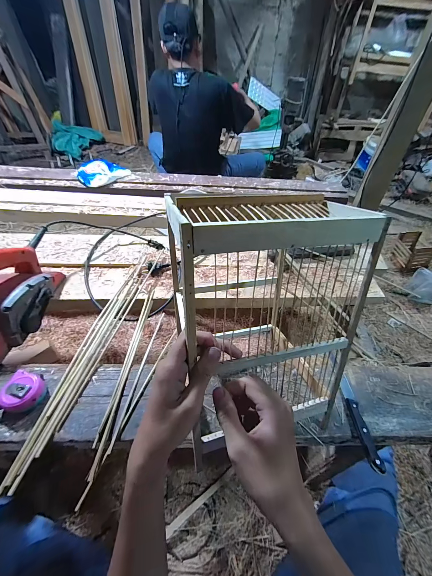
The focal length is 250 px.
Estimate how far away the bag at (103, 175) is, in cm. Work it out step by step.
Endpoints: (80, 183), (129, 169)
Physical span ≈ 19.9 cm
Span in pixels = √((129 − 80)² + (183 − 169)²) = 51 px
Depth = focal length × physical span ÷ span in pixels = 250 × 19.9 ÷ 51 = 97.5 cm
